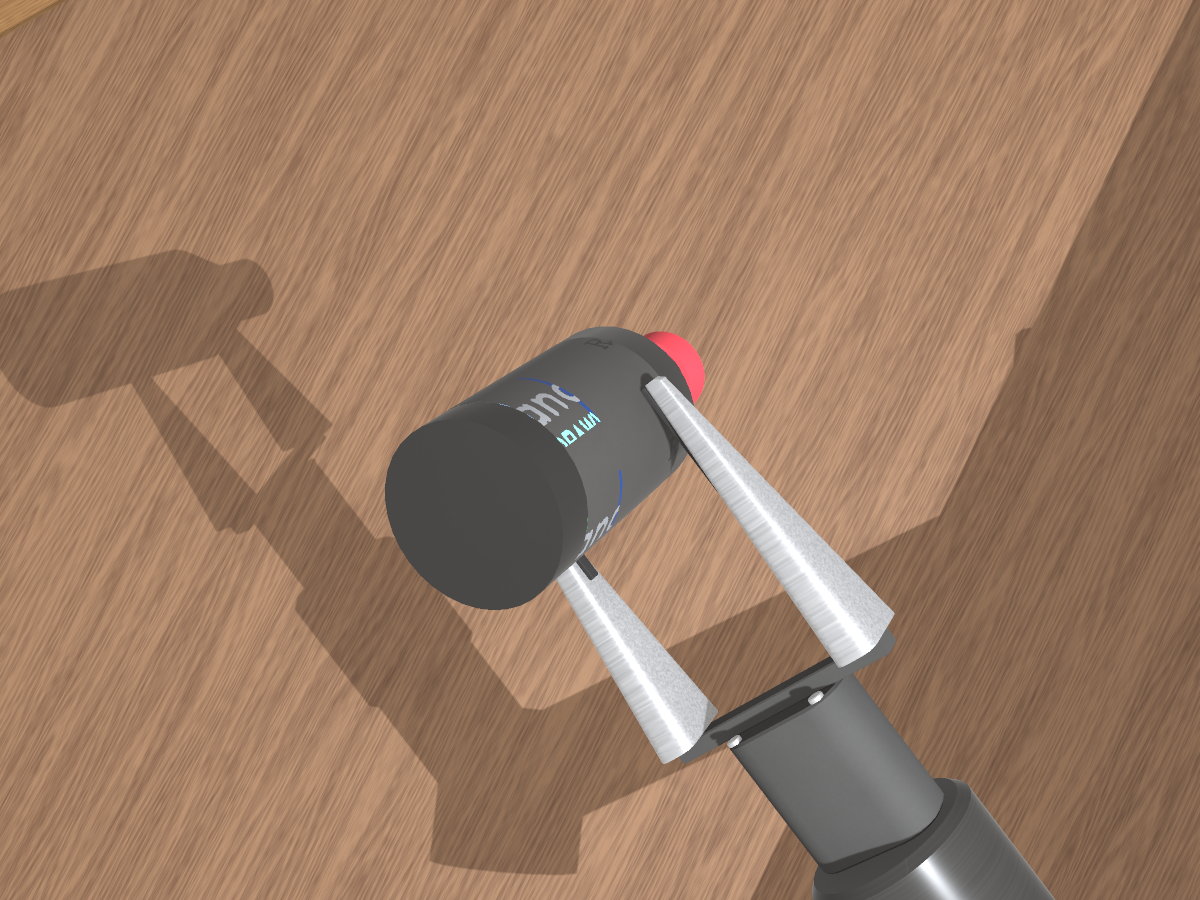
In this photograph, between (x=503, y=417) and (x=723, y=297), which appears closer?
(x=503, y=417)

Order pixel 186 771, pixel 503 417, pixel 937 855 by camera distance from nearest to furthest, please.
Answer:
pixel 503 417 → pixel 937 855 → pixel 186 771

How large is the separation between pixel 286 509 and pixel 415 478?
1015mm

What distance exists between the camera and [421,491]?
1.287ft

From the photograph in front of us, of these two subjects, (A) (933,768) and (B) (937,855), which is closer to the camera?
(B) (937,855)

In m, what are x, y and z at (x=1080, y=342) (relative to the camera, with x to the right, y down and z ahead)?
(0.471, -0.105, 1.387)

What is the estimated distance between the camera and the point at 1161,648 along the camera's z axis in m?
1.363

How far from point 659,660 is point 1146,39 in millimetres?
1186

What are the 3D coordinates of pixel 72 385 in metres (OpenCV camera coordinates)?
(-0.515, -0.063, 1.383)

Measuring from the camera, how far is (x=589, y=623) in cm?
45.7

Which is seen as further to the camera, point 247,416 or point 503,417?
point 247,416

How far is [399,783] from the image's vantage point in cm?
135.2

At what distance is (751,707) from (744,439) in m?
0.943

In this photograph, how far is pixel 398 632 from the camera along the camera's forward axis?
1.364 m

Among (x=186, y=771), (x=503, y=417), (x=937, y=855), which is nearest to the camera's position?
(x=503, y=417)

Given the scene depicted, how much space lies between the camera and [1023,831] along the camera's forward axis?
4.426 ft

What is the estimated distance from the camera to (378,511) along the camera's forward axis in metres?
1.373

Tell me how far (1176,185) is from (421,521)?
47.76 inches

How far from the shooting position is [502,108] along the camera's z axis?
1.406m

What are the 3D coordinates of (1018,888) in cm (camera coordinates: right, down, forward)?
(12.5, 13.1, 42.5)

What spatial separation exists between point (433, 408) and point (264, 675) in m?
0.303

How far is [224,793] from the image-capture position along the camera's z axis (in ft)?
4.434

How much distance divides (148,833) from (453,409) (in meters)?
1.099
